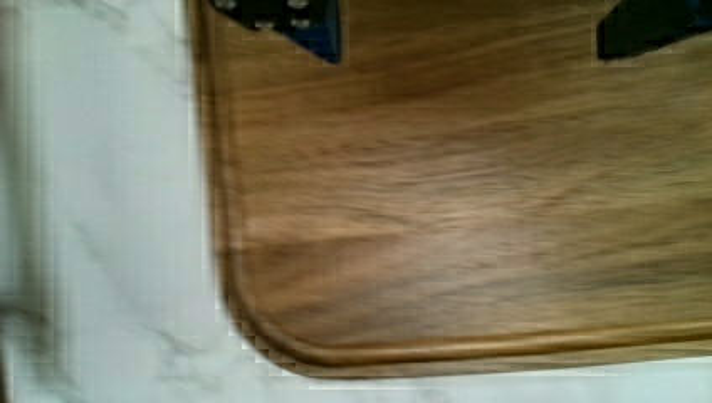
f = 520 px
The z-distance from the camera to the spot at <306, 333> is 23.2 centimetres.
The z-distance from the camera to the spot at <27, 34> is 25.9 centimetres.
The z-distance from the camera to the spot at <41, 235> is 26.2 centimetres.
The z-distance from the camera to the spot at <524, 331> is 22.3 centimetres.
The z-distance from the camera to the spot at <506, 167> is 22.1 centimetres.
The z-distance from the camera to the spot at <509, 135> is 22.1 centimetres.
